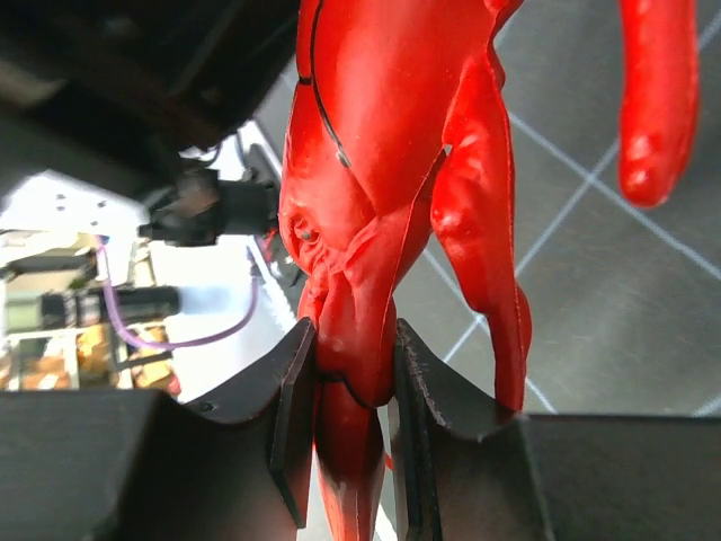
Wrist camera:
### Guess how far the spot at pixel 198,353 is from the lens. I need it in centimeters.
around 79.2 centimeters

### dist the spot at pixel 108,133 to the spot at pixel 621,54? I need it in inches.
around 8.9 inches

